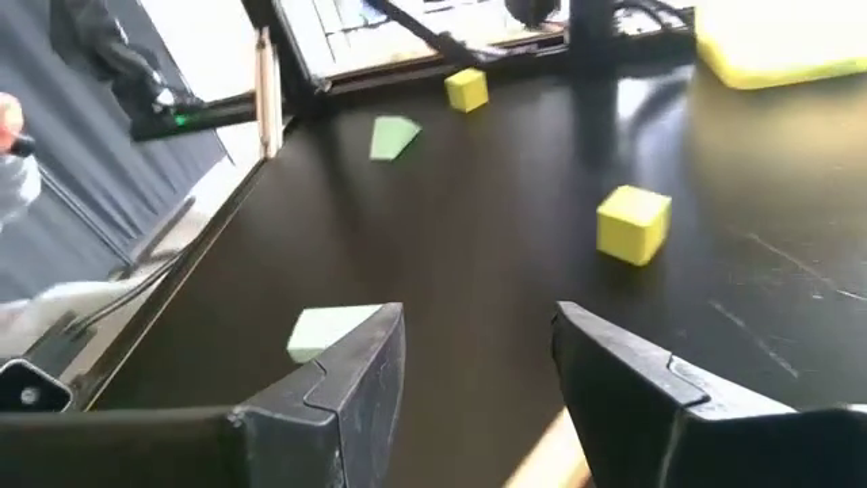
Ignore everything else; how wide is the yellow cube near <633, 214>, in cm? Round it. Looks like 4 centimeters.
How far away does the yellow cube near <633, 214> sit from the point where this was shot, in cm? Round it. Maybe 24 centimeters.
